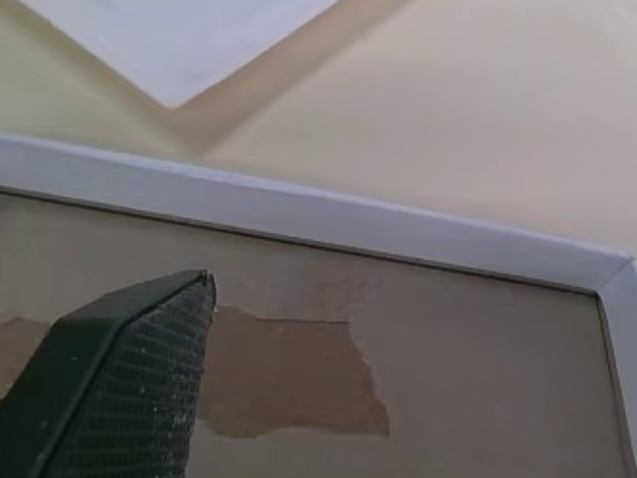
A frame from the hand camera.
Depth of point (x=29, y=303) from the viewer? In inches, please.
7.1 in.
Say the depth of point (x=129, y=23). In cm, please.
23.3 cm.
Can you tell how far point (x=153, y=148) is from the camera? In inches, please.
8.4 in.
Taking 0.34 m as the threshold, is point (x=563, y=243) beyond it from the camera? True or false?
False.
